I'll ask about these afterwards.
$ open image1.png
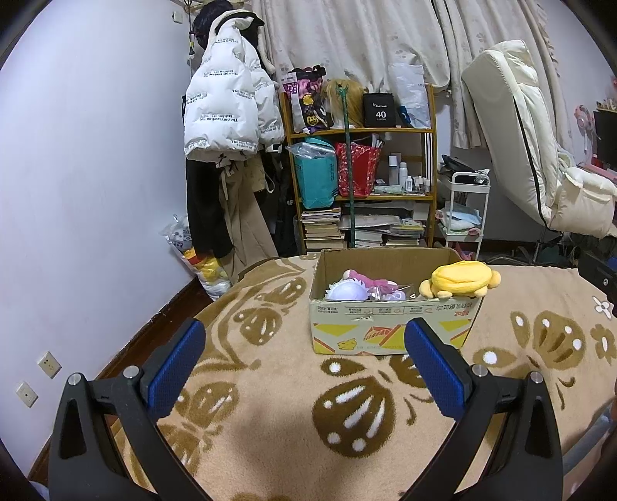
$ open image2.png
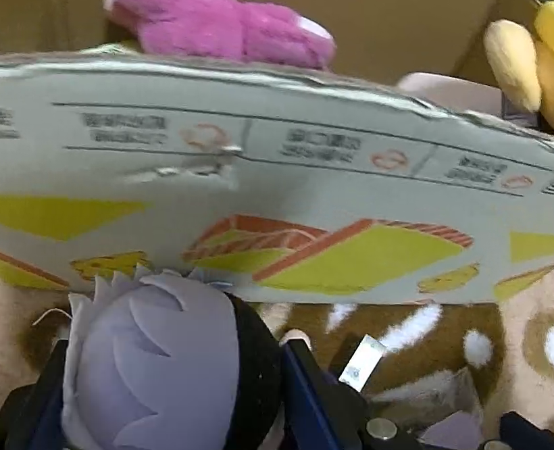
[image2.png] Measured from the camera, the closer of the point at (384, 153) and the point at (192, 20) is the point at (384, 153).
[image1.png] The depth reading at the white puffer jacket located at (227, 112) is 69 cm.
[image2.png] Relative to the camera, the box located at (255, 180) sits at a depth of 9 cm.
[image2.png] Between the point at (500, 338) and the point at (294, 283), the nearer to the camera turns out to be the point at (294, 283).
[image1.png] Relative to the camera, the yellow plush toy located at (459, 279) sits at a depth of 24 cm.
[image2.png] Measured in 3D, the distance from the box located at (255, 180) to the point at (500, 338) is 17 cm.
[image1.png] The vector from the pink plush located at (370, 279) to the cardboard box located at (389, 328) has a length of 11 cm.
